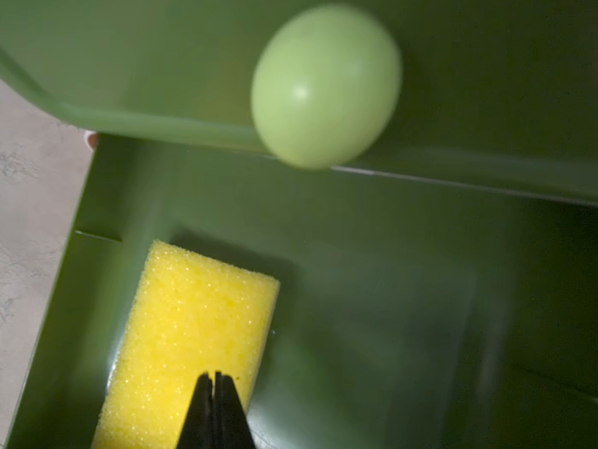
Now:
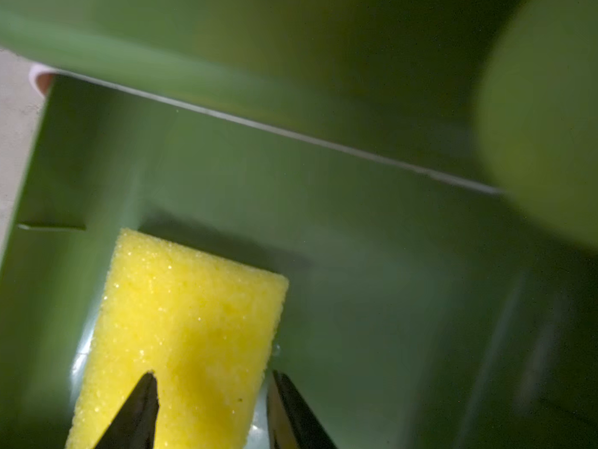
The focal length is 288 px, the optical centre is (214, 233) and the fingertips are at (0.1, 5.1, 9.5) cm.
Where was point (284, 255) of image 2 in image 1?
[278, 261]
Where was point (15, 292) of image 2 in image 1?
[66, 284]
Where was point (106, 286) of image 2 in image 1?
[140, 283]
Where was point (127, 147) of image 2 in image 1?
[149, 180]
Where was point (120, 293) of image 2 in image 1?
[150, 288]
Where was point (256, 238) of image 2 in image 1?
[257, 248]
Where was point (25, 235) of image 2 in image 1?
[79, 239]
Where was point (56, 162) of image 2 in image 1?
[100, 196]
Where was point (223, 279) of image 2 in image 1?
[227, 279]
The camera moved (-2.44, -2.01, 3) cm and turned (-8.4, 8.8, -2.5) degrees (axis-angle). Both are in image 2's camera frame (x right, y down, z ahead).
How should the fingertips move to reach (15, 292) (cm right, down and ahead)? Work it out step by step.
Same point in image 1: (66, 284)
Lens distortion: small
With the camera's turn undone = (66, 284) rotated by (8.4, -8.8, 2.5) degrees = (6, 236)
Shift in y = 236 - 292 = -56 px
Pixels from centre = 236 - 233 = 3 px
Depth = (focal length * move down - pixels from centre * move ahead) / shift = (288 * (-2.01) - 3 * 3) / (-56) = (-578.88 - 9) / (-56) = -587.88 / (-56) = 10.5 cm
Right of the camera: about -7.3 cm
Down from the camera: about 2.0 cm
Offset = (right, down, depth) - fingertips = (-7.3, 2.0, 10.5) - (0.1, 5.1, 9.5) = (-7.4, -3.1, 1.0) cm
Between the fingers? no
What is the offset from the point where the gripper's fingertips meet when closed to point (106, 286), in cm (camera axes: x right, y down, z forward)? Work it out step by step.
Same point in image 1: (140, 283)
Lens distortion: small
With the camera's turn undone = (140, 283) rotated by (8.4, -8.8, 2.5) degrees = (91, 237)
Shift in y = 237 - 286 = -49 px
Pixels from centre = 237 - 233 = 4 px
Depth = (focal length * move down - pixels from centre * move ahead) / shift = (288 * (-2.01) - 4 * 3) / (-49) = (-578.88 - 12) / (-49) = -590.88 / (-49) = 12.1 cm
Right of the camera = (x - centre x) * depth / focal length = (106 - 214) * 12.1 / 288 = -4.5 cm
Down from the camera = (y - centre y) * depth / focal length = (286 - 233) * 12.1 / 288 = 2.2 cm
Offset = (right, down, depth) - fingertips = (-4.5, 2.2, 12.1) - (0.1, 5.1, 9.5) = (-4.6, -2.9, 2.6) cm
Between the fingers? no
